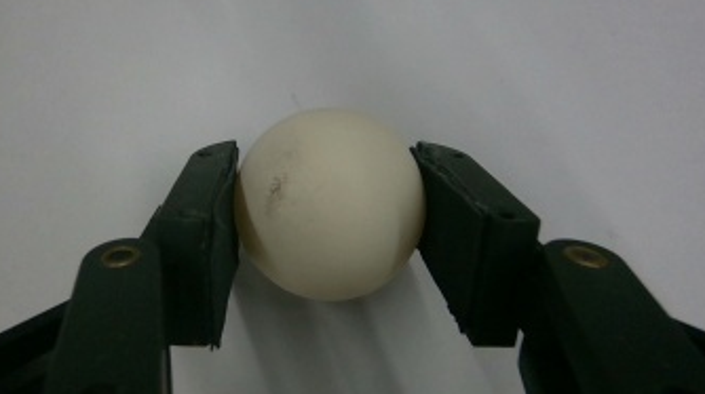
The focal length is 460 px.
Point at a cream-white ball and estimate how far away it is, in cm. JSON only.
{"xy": [328, 205], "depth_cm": 6.7}
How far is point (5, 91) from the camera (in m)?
0.126
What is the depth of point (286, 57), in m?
0.132
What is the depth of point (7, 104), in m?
0.125
